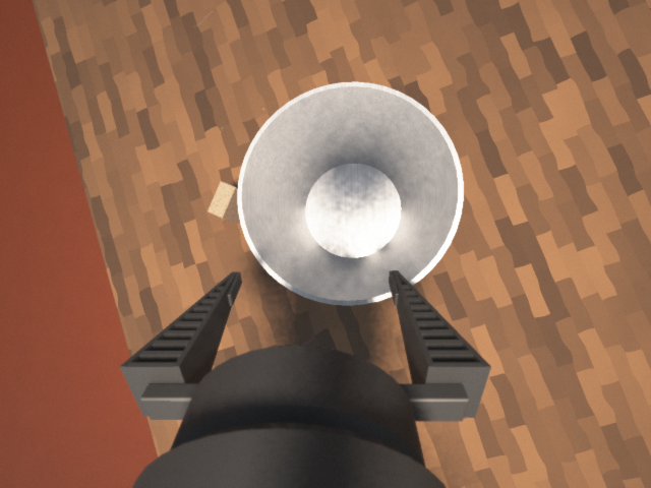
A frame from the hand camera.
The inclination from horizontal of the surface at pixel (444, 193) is 70 degrees.
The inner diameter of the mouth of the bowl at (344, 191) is 15 centimeters.
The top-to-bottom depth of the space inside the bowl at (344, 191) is 8 centimeters.
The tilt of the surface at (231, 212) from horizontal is 90 degrees.
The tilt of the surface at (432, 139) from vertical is 18 degrees.
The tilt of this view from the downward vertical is 9 degrees.
